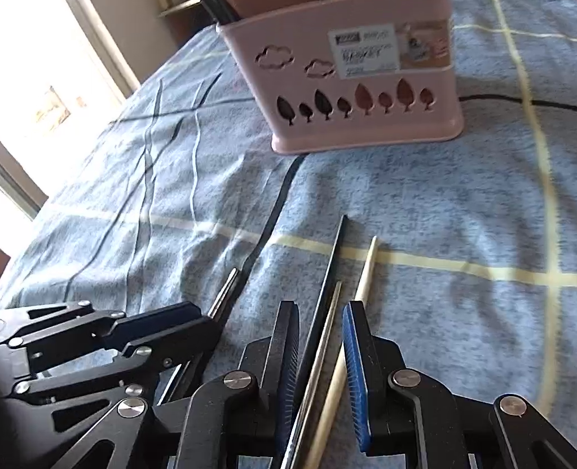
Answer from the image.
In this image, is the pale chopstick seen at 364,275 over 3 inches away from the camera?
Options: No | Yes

Yes

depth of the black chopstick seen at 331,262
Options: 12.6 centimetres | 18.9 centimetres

18.9 centimetres

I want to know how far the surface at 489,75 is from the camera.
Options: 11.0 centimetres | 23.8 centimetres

23.8 centimetres

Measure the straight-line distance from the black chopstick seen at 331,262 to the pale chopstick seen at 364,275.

2.1 centimetres.

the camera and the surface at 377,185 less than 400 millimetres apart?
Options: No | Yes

Yes

